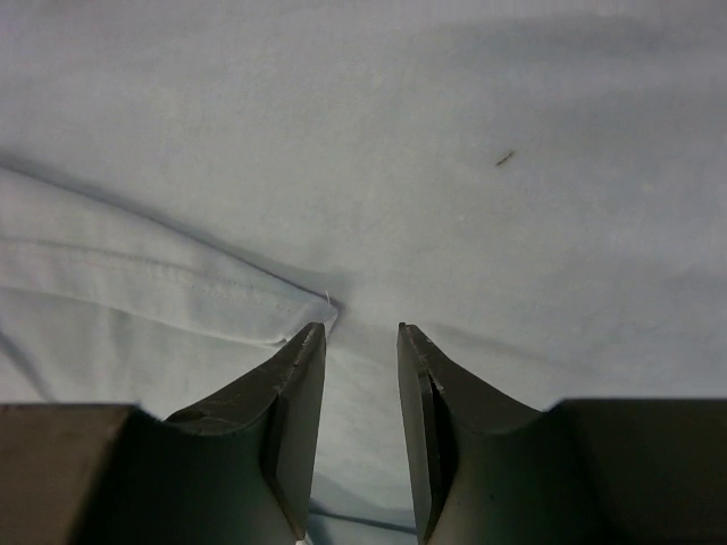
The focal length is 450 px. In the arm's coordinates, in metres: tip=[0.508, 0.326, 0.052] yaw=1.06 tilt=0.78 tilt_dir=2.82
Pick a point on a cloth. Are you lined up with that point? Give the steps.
Cloth: pixel (493, 175)
Where the gripper would land if it went straight down: (378, 311)
Offset right in the image ≈ 0.046 m
Offset up in the image ≈ 0.055 m
Image right, in the arm's axes = (cos(yaw), sin(yaw)) = (cos(1.06), sin(1.06)) = (0.489, 0.872)
Image up, in the arm's axes = (-sin(yaw), cos(yaw)) = (-0.872, 0.489)
Move = offset right × image right + offset up × image up = 0.046 × (0.489, 0.872) + 0.055 × (-0.872, 0.489) = (-0.025, 0.067) m
Target = tip + move = (0.508, 0.326) + (-0.025, 0.067) = (0.483, 0.393) m
Length of the move = √((-0.025)² + 0.067²) = 0.072 m
Lined up (within 0.02 m)? 0.072 ≥ 0.02, so no
